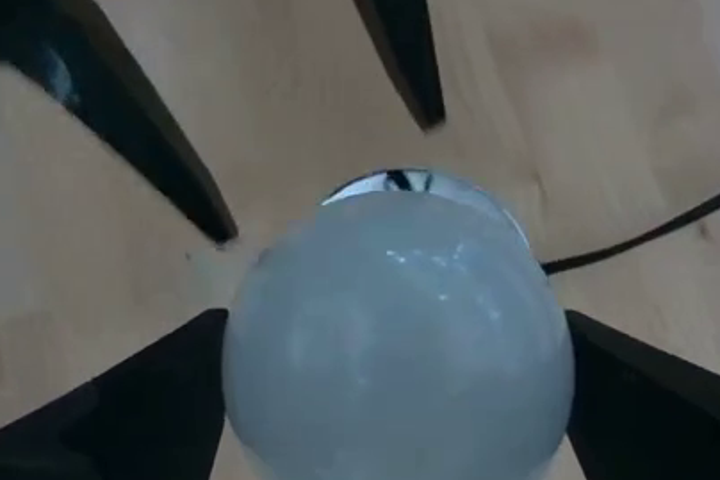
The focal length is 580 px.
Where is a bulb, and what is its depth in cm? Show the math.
Location: (398, 343)
Opposite edges: (223, 368), (572, 368)
Size in the image = 572 - 223 = 349 px
Real size ~ 5.6 cm
Distance from the camera = focal length * real size / size in the image = 580 * 5.6 / 349 = 9.3 cm
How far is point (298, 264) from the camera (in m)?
0.09
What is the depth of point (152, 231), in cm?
25.1
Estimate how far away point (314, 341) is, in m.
0.09
